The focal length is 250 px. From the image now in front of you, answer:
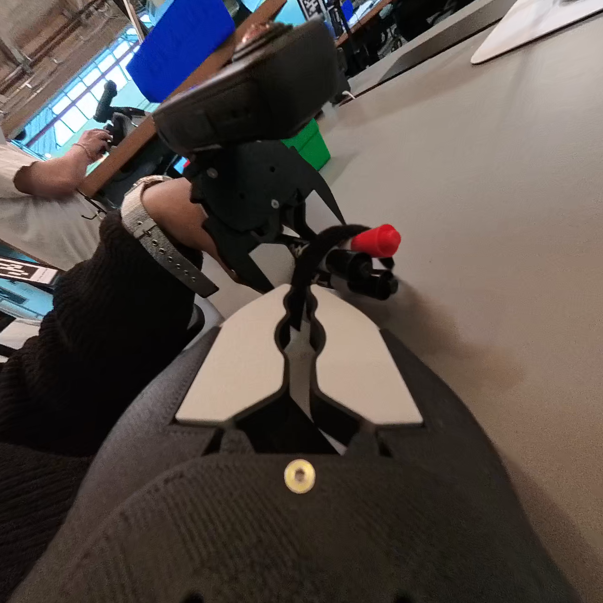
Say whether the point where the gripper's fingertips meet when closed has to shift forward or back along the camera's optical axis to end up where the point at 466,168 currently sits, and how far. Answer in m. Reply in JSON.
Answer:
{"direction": "forward", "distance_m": 0.091}

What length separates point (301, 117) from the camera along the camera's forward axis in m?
0.10

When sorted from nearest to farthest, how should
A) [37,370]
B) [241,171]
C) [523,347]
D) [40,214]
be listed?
[523,347] → [241,171] → [37,370] → [40,214]

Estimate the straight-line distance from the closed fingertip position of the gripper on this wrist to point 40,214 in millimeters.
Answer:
1042

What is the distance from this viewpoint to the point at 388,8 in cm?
157.3

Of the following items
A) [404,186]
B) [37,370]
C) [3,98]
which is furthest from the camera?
[3,98]

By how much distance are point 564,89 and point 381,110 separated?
12.00 inches

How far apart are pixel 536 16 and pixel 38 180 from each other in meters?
1.09

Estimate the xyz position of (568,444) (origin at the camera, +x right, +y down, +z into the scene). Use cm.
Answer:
(11.1, 5.9, 10.5)

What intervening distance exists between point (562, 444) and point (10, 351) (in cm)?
99.4

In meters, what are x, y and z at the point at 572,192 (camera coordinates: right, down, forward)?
(0.175, -0.070, 0.163)

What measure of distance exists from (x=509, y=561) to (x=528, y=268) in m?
0.17

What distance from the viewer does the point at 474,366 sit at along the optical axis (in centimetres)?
14.1

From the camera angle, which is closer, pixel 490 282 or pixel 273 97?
pixel 273 97

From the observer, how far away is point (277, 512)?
0.05 m

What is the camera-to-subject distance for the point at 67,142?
4.64 metres

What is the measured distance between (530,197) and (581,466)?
0.17 metres

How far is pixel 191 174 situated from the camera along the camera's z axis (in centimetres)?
15.2

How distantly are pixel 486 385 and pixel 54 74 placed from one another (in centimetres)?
689.9

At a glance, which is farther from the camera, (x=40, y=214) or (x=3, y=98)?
(x=3, y=98)

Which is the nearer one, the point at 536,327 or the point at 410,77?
the point at 536,327

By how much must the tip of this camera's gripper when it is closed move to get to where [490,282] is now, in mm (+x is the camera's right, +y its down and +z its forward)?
(122, -5, 17)

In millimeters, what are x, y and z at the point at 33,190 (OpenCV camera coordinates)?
(-761, -314, 718)

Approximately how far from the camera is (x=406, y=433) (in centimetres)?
6.3

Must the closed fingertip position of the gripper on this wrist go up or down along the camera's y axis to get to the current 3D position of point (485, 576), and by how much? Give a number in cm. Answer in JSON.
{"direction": "down", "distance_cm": 5.0}

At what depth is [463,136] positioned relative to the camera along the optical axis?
26.7cm

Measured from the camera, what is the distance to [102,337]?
0.22 meters
